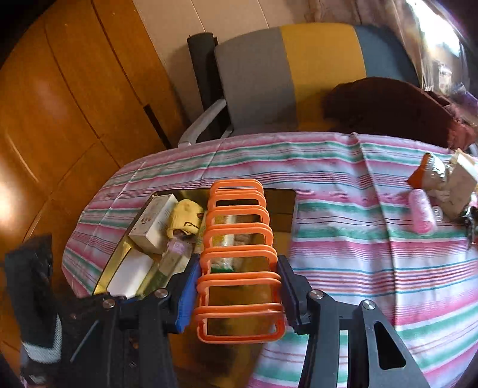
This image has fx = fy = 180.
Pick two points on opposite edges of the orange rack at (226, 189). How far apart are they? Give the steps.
Real span ≈ 4.6 cm
Opposite edges: (200, 265), (276, 257)
Span in the image = sqrt((276 - 200)^2 + (265 - 257)^2) = 76 px
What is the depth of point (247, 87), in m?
0.79
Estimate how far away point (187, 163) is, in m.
0.47
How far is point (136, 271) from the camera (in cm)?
24.7
